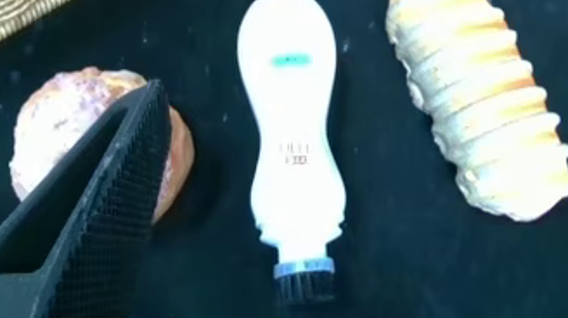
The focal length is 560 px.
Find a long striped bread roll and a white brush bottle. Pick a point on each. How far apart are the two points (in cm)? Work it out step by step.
Long striped bread roll: pixel (470, 76), depth ≈ 28.0 cm
White brush bottle: pixel (284, 37), depth ≈ 27.1 cm
Difference across the image ≈ 9.4 cm
Depth difference = 28.0 - 27.1 = 0.9 cm
Total distance = sqrt(difference across the image^2 + depth difference^2) = sqrt(9.4^2 + 0.9^2) = 9.4 cm
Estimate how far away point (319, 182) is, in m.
0.25
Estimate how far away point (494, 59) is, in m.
0.29
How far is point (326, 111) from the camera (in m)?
0.27
